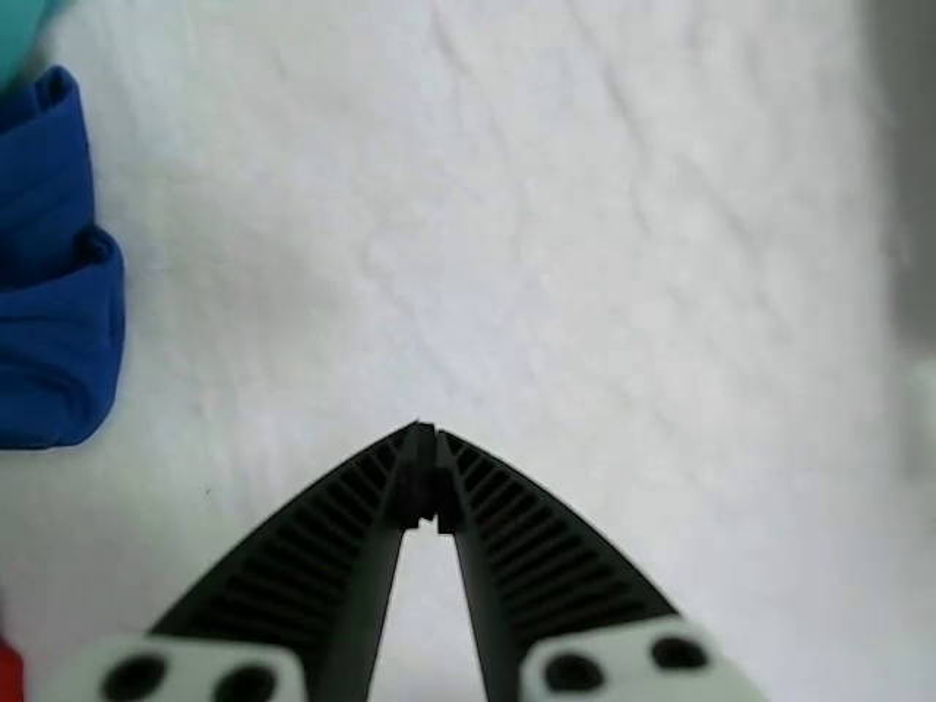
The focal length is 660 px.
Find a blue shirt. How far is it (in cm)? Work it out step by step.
Position in the image: (51, 278)
Edge pixels: (62, 68), (62, 445)
Apparent size = 445 − 68 = 377 px
True size ≈ 8.3 cm
Distance from the camera = focal length × true size / apparent size = 660 × 8.3 / 377 = 14.5 cm
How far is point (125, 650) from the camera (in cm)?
7.3
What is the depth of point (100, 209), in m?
0.163
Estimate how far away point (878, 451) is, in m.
0.172
